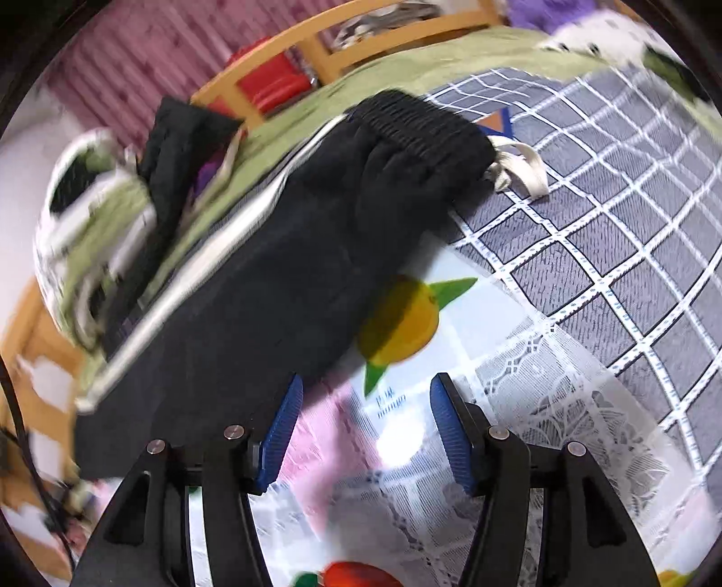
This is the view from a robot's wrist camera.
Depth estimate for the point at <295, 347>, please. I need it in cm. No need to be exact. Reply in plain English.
The range from the camera to the point at <295, 347> is 14 centimetres.
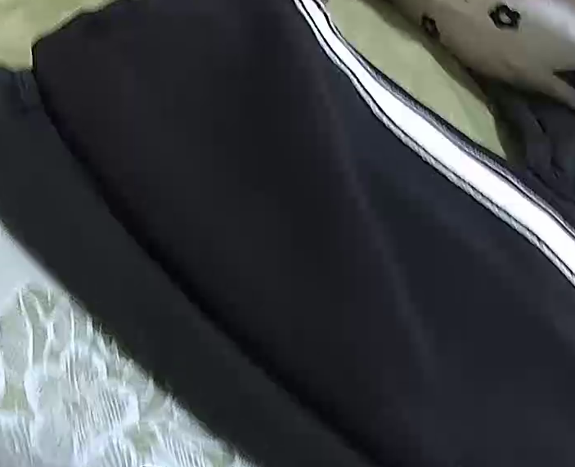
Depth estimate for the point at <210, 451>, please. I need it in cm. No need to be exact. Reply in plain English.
The range from the camera to the point at <210, 451> is 12 centimetres.
